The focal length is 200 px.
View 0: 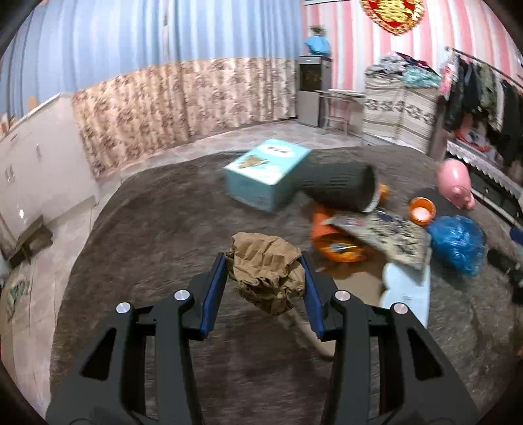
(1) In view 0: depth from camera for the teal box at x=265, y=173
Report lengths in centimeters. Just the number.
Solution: 23.2
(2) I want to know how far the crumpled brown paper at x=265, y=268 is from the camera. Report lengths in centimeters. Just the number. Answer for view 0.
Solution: 9.9
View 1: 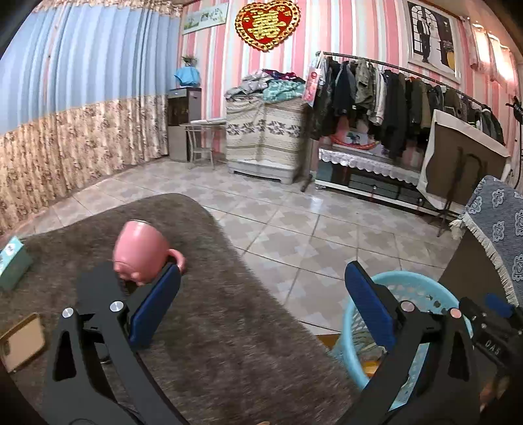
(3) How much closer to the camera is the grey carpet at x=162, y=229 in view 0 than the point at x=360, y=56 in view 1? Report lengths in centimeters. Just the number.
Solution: 124.3
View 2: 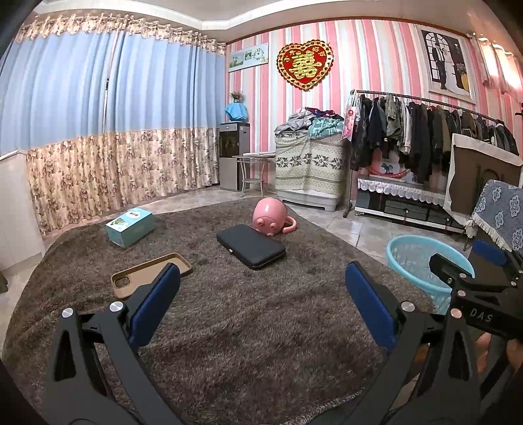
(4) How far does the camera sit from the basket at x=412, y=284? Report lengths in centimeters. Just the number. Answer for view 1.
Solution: 26.4
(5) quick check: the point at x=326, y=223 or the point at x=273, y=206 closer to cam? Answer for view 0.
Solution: point at x=326, y=223
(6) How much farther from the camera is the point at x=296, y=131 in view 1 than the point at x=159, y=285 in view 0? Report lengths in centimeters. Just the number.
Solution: 155.4
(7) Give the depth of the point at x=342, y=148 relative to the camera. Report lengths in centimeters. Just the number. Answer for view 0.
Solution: 38.3
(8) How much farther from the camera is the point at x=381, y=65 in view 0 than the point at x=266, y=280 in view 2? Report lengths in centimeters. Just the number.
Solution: 99.6
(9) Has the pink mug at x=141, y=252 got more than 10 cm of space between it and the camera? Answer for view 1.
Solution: Yes
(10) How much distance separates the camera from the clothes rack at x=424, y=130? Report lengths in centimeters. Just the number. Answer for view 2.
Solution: 129.0
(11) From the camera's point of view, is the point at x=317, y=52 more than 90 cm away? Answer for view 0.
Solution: Yes
